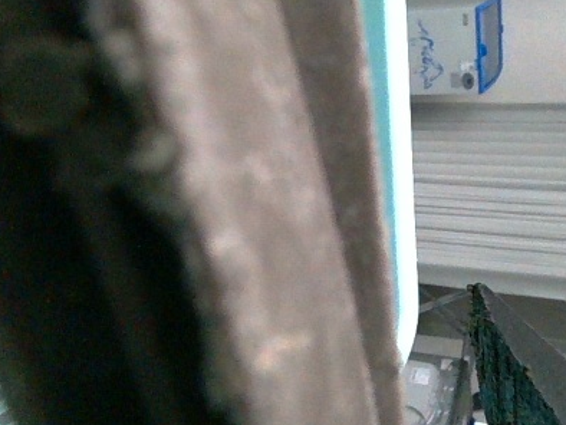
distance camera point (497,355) 0.086 m.
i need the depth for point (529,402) 0.076 m.
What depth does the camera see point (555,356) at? 0.078 m.
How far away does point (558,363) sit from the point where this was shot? 0.077 m.
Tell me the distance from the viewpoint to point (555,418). 0.069 m.
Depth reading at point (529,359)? 0.078 m.
